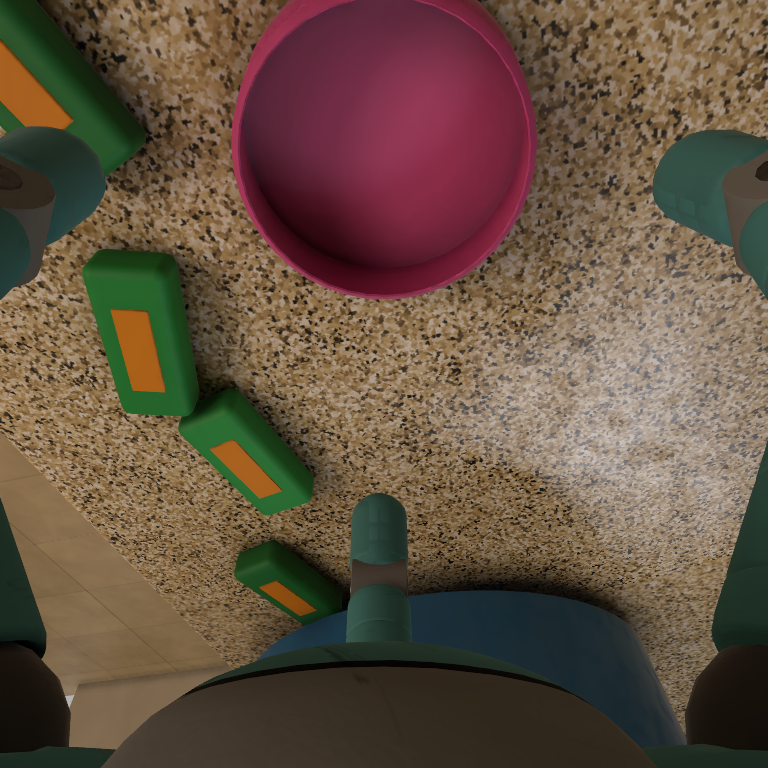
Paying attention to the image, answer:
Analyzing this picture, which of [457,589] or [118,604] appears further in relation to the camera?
[118,604]

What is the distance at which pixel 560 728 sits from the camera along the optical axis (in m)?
0.03

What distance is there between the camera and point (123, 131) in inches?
11.98

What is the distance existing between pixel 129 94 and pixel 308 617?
536 mm

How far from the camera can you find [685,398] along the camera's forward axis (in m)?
0.47

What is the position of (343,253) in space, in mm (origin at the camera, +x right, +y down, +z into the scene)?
(-27, -88, 377)

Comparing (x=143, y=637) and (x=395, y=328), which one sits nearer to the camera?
(x=395, y=328)

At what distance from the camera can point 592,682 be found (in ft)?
1.80

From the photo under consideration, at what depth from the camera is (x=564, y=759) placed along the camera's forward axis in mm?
28

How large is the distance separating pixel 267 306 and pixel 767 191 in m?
0.34

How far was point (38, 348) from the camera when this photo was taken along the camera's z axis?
1.412 feet

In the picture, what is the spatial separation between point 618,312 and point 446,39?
0.22 meters

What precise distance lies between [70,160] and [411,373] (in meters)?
0.34

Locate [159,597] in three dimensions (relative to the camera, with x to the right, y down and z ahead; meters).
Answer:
(-0.838, 0.797, 2.078)

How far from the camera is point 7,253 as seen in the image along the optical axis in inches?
3.98

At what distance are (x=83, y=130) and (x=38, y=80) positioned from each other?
0.03 meters

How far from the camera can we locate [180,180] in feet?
1.14

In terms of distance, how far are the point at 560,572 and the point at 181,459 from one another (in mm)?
432

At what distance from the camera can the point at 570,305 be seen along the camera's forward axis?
40.8cm

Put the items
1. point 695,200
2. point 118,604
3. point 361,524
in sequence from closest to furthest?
point 695,200 < point 361,524 < point 118,604

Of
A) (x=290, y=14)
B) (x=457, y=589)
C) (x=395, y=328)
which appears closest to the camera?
(x=290, y=14)

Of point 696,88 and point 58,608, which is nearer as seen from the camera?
point 696,88

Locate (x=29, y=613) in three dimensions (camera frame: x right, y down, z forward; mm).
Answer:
(-40, 26, 63)
